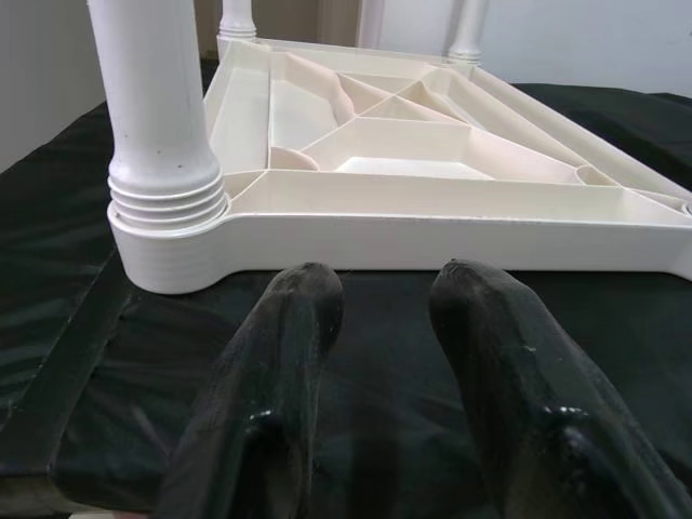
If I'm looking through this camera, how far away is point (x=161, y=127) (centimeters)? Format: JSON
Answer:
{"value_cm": 15.9}
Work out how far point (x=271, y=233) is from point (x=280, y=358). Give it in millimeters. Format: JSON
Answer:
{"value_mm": 148}
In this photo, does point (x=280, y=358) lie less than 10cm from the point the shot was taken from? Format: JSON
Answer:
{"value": true}
